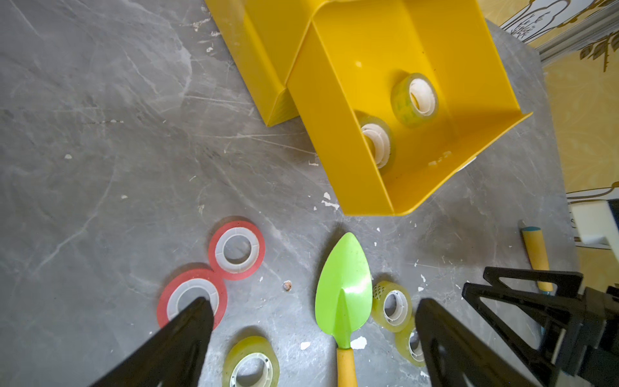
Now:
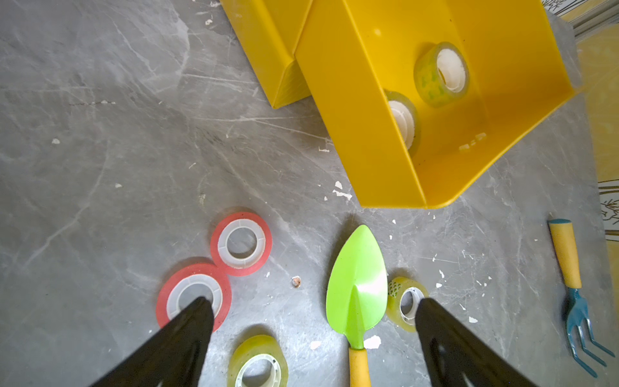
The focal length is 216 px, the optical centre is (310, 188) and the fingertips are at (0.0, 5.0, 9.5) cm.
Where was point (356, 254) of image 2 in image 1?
[342, 260]
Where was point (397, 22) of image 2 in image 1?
[375, 55]
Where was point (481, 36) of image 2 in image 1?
[448, 67]
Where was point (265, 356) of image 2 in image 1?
[258, 354]
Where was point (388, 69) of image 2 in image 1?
[367, 96]
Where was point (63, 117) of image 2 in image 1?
[76, 134]
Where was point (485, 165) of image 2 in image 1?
[442, 180]
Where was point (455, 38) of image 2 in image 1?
[427, 69]
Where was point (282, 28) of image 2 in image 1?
[276, 62]
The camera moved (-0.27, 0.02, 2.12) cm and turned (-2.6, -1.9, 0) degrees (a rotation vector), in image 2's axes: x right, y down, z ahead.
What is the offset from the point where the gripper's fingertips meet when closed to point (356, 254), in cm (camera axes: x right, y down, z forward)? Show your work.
Match in image 1: (342, 260)
Lens distortion: small
Without the rotation = (342, 260) rotated by (2.6, 1.9, 0) degrees = (349, 250)
Parallax in x = 349 - 356 = -7 px, too small to triangulate
Depth ≈ 22.2 cm
Right of the camera ≈ 4.7 cm
Down from the camera ≈ 6.4 cm
Offset = (right, down, depth) - fingertips = (4.7, 6.4, 22.2) - (0.0, 5.0, 9.5) = (4.7, 1.4, 12.7) cm
Between the fingers? no
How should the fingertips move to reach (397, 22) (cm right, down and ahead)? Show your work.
Match in image 1: (375, 55)
Lens distortion: small
Without the rotation = (375, 55) rotated by (2.6, 1.9, 0) degrees = (385, 40)
Parallax in y = 40 - 22 = 18 px
Pixels from centre = 40 - 188 = -148 px
Depth = (focal length × move down - pixels from centre × move ahead) / parallax = (216 × 0.02 - (-148) × 2.12) / 18 = (4.32 - (-313.76)) / 18 = 318.08 / 18 = 17.7 cm
Right of the camera ≈ 7.1 cm
Down from the camera ≈ -12.7 cm
Offset = (right, down, depth) - fingertips = (7.1, -12.7, 17.7) - (0.0, 5.0, 9.5) = (7.1, -17.7, 8.2) cm
Between the fingers? no
